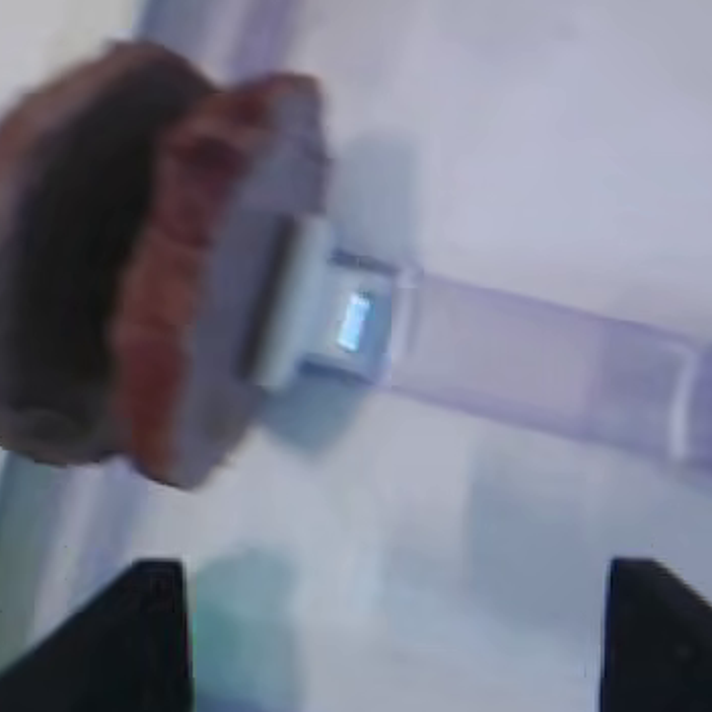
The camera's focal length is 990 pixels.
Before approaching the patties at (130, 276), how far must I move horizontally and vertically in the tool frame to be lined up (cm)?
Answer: Left: 4.5 cm; up: 2.9 cm
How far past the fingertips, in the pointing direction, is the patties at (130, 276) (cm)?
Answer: ~6.2 cm
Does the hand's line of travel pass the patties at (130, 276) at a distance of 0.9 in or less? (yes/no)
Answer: No
